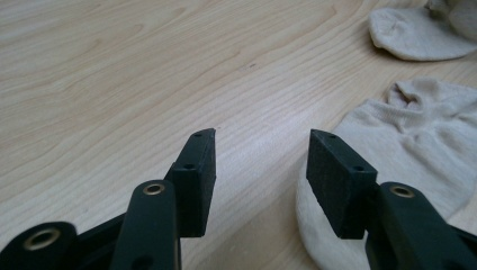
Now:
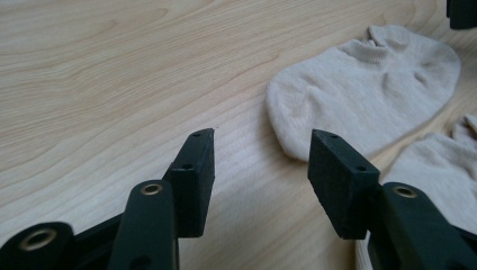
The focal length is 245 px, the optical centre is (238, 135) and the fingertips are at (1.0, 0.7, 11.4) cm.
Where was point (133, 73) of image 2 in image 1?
[117, 81]
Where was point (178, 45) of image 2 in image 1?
[153, 53]
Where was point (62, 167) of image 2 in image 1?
[65, 159]
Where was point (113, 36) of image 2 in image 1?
[98, 52]
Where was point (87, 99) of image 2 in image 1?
[81, 105]
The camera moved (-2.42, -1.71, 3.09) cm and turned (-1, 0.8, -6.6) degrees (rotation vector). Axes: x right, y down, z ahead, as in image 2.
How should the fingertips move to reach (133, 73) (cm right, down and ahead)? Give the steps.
Match in image 1: (117, 81)
Lens distortion: small
Corrected for the turn = (117, 81) rotated by (1, -0.8, 6.6) degrees = (120, 62)
Shift in x = 120 - 133 = -13 px
Pixels from centre = 120 - 238 = -118 px
Depth = (focal length × move right - pixels from centre × move ahead) / shift = (245 × (-2.42) - (-118) × 3.09) / (-13) = (-592.9 - (-364.62)) / (-13) = -228.28 / (-13) = 17.6 cm
Right of the camera = (x - centre x) × depth / focal length = (133 - 238) × 17.6 / 245 = -7.5 cm
Down from the camera = (y - centre y) × depth / focal length = (73 - 135) × 17.6 / 245 = -4.5 cm
From the fingertips = (right, down, depth) - fingertips = (-7.5, -4.5, 17.6) - (1.0, 0.7, 11.4) = (-8.5, -5.2, 6.2) cm
Would the fingertips close on that exact spot? no
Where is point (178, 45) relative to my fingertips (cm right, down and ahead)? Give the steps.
Match in image 1: (153, 53)
Lens distortion: small
Corrected for the turn = (153, 53) rotated by (1, -0.8, 6.6) degrees = (159, 38)
Shift in x = 159 - 178 = -19 px
Pixels from centre = 159 - 238 = -79 px
Depth = (focal length × move right - pixels from centre × move ahead) / shift = (245 × (-2.42) - (-79) × 3.09) / (-19) = (-592.9 - (-244.11)) / (-19) = -348.79 / (-19) = 18.4 cm
Right of the camera = (x - centre x) × depth / focal length = (178 - 238) × 18.4 / 245 = -4.5 cm
Down from the camera = (y - centre y) × depth / focal length = (45 - 135) × 18.4 / 245 = -6.8 cm
From the fingertips = (right, down, depth) - fingertips = (-4.5, -6.8, 18.4) - (1.0, 0.7, 11.4) = (-5.5, -7.5, 7.0) cm
Would the fingertips close on that exact spot? no
